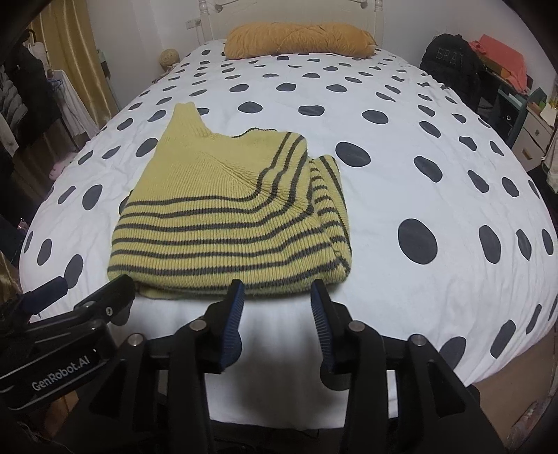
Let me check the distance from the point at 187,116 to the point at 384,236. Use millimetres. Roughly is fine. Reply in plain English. Best guess: 364 mm.
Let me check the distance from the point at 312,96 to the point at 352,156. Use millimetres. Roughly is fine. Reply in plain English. Best guess: 259 mm.
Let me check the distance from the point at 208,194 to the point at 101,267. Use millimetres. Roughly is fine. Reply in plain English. Best guess: 209 mm.
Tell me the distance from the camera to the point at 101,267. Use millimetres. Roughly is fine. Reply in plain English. That's 235 mm.
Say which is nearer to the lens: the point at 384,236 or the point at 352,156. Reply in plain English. That would be the point at 384,236.
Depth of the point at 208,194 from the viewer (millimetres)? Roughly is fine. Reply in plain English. It's roughly 210 mm from the lens.
